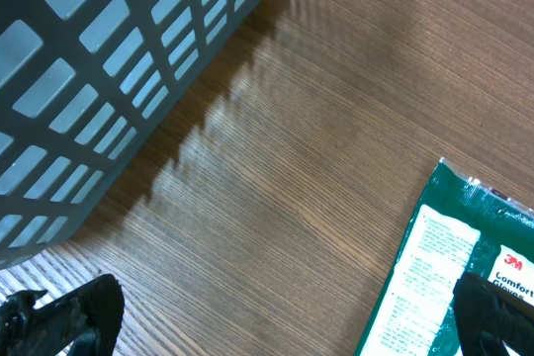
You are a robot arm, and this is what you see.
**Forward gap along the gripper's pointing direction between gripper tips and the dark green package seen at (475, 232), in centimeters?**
Approximately 14.9 centimeters.

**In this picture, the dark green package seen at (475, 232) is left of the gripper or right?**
Right.

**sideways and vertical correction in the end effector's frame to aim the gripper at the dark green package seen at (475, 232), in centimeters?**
15.4 centimeters right / 8.5 centimeters down.

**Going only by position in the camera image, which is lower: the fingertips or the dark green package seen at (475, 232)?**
The fingertips.

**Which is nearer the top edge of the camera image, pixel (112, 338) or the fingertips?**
The fingertips.

